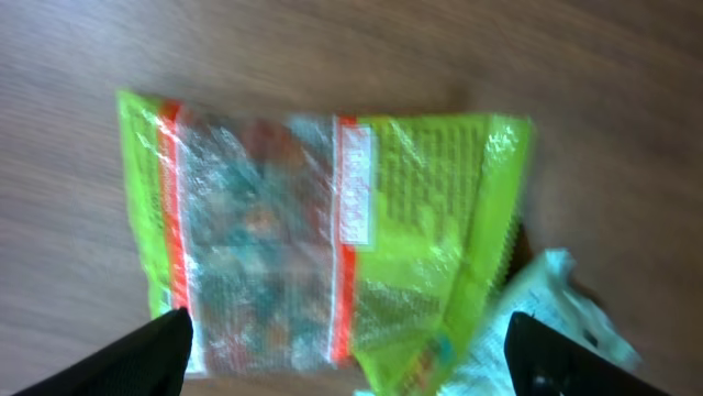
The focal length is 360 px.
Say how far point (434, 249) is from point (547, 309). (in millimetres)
67mm

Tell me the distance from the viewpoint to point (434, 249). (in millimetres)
180mm

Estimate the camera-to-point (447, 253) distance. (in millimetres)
181mm

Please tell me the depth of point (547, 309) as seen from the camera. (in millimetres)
182mm

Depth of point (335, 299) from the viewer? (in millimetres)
190mm

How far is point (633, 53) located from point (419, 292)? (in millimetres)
148mm

